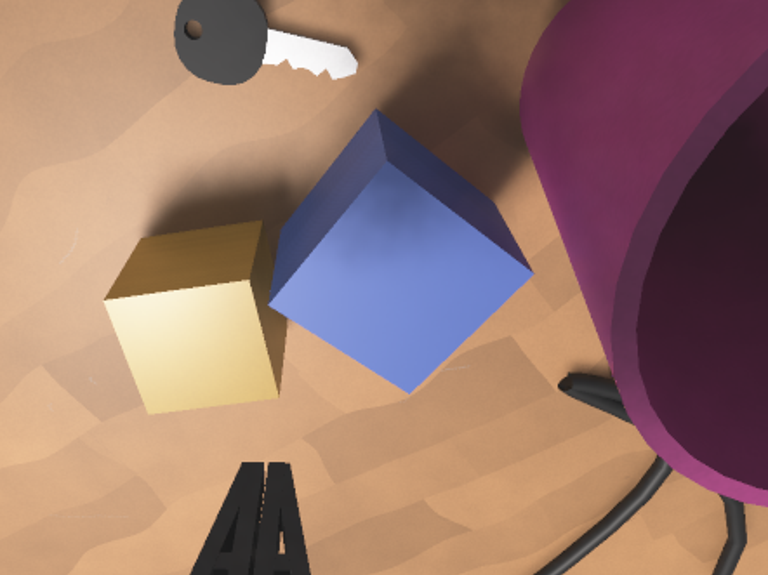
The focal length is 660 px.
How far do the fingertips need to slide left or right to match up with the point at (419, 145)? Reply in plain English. 0.030 m right.
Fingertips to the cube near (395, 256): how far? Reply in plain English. Roughly 0.052 m.
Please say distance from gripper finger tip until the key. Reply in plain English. Approximately 0.094 m.
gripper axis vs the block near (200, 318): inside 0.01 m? No.
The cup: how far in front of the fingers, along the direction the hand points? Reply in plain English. I'd say 0.053 m.
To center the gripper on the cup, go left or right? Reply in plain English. Easy: right.
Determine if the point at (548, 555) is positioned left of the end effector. No.
